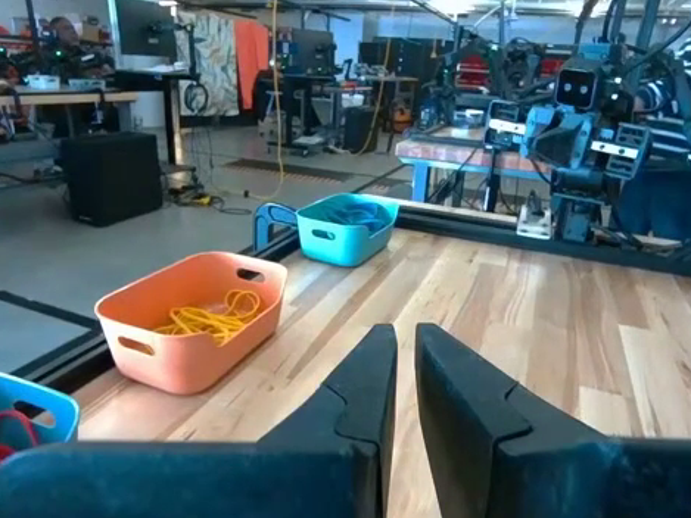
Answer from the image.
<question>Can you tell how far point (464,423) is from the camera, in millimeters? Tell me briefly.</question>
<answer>From where the picture was taken, point (464,423) is about 69 mm away.</answer>
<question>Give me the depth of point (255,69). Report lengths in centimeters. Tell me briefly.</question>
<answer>The distance from the camera to point (255,69) is 527.4 cm.</answer>
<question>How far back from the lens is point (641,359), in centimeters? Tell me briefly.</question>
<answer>The range from the camera to point (641,359) is 43.7 cm.</answer>
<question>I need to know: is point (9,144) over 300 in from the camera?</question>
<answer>No.</answer>
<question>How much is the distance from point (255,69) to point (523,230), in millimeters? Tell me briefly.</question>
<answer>The direct distance between point (255,69) and point (523,230) works out to 5128 mm.</answer>
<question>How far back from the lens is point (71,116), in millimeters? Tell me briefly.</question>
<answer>The z-distance from the camera to point (71,116) is 3508 mm.</answer>
